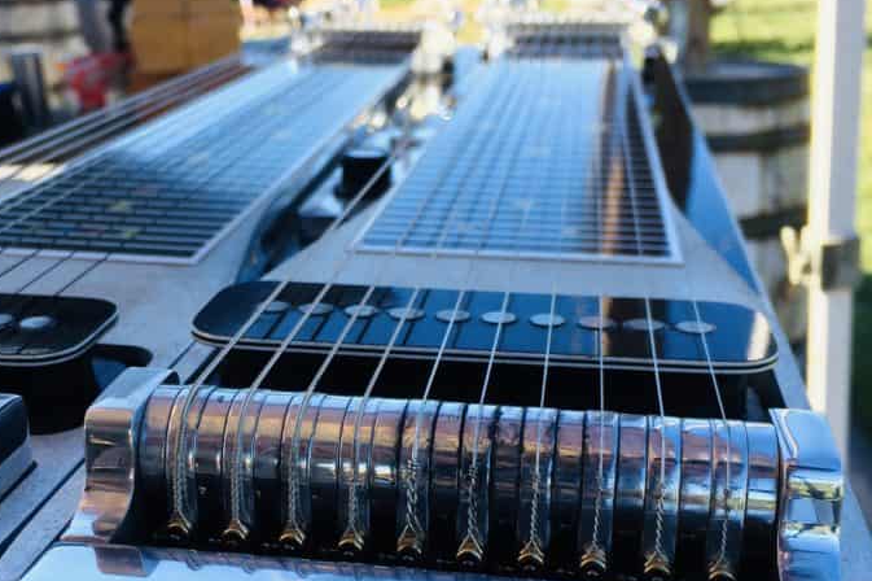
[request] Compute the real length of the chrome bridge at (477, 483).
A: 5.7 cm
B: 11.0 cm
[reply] B
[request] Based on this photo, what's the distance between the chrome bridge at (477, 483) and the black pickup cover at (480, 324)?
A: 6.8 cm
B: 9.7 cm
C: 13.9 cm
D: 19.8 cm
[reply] A
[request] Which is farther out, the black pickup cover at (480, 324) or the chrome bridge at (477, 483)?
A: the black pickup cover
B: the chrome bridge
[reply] A
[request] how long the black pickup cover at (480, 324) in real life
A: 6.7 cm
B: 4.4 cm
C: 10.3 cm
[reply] C
